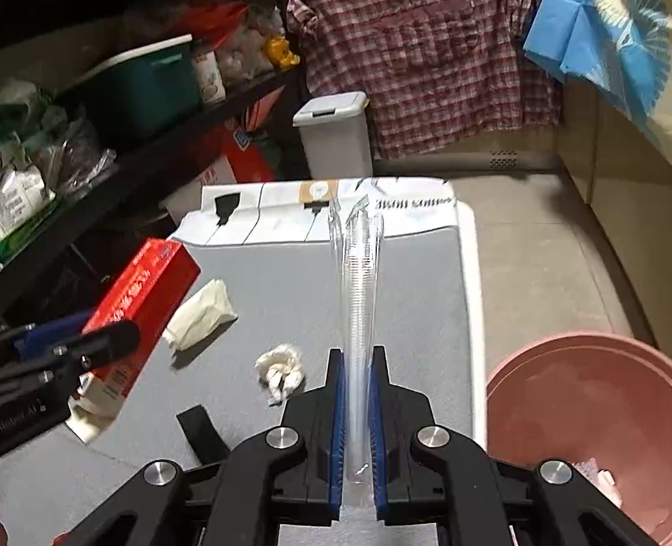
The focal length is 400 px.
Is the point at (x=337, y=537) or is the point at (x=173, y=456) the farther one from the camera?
point at (x=173, y=456)

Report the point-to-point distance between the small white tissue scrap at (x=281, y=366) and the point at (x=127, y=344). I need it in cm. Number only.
17.6

